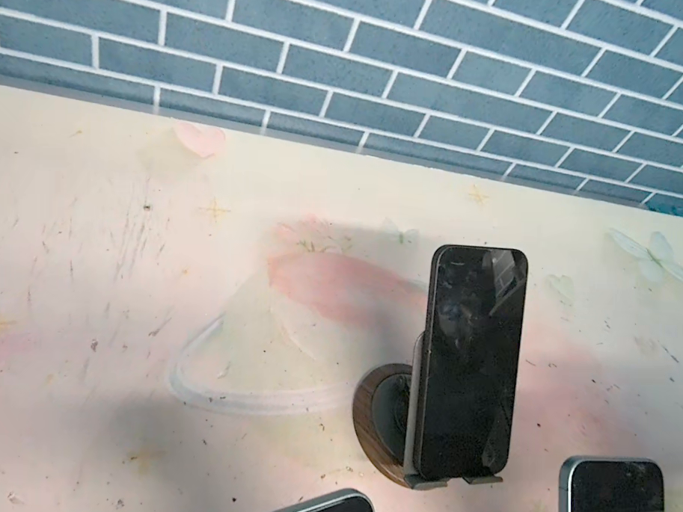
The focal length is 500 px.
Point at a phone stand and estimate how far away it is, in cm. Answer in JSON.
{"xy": [382, 393], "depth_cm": 40.2}
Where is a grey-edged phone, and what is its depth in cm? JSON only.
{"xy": [611, 489], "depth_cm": 27.2}
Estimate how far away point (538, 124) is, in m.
0.64
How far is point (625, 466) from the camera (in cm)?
27.6
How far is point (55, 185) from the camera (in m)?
0.44
